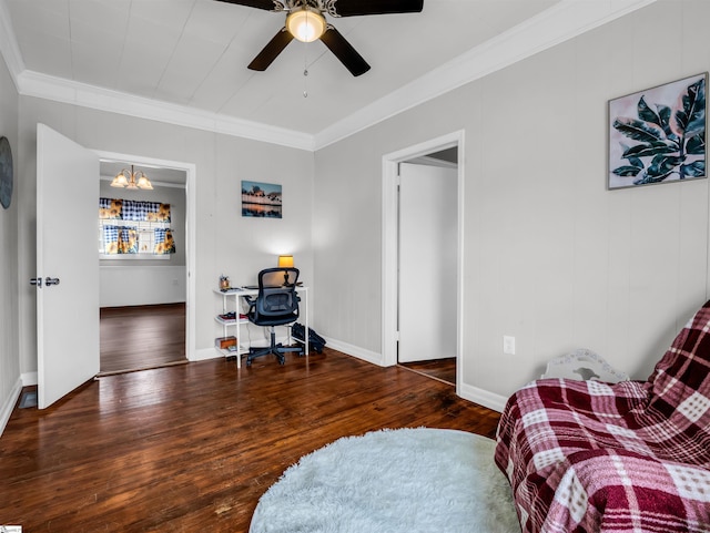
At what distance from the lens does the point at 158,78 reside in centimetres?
311

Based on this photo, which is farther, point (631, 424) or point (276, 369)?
point (276, 369)

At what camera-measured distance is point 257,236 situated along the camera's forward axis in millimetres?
4289

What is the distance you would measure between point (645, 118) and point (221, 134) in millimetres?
3713

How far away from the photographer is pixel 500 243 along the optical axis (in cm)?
259

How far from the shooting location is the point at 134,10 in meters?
2.25

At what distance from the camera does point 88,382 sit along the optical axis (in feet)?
10.4

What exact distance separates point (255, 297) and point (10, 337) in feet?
6.68

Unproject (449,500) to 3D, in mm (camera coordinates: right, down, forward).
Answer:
(417, 1029, 1605)

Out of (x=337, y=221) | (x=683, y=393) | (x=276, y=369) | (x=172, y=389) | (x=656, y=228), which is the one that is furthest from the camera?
(x=337, y=221)

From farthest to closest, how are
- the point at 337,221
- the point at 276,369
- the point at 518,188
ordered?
1. the point at 337,221
2. the point at 276,369
3. the point at 518,188

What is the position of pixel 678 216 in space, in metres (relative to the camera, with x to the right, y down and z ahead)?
(1.60, -0.25, 1.81)

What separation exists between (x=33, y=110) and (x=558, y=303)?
4.36 meters

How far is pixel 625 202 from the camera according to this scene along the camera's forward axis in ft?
6.53

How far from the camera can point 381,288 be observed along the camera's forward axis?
144 inches

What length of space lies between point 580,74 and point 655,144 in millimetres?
626

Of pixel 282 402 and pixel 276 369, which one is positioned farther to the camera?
pixel 276 369

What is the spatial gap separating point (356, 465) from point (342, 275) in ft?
8.22

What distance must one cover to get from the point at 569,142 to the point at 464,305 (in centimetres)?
131

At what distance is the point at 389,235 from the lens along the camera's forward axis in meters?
3.63

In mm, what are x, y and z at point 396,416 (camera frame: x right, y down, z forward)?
(289, 1042, 2541)

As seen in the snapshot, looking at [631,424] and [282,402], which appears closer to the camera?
[631,424]

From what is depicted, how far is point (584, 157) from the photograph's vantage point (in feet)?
7.04
